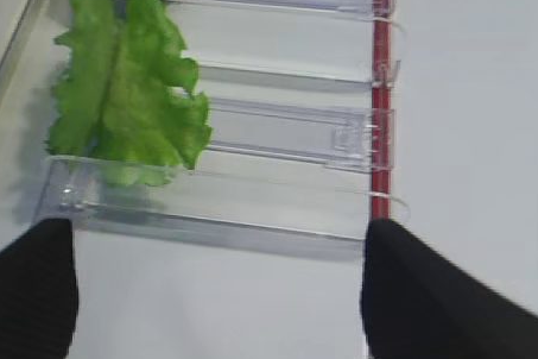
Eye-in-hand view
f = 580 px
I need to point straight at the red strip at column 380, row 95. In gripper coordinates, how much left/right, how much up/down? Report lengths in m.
Move the gripper 0.097m right and 0.043m down.
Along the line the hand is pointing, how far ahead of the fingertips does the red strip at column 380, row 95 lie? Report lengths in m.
0.229m ahead.
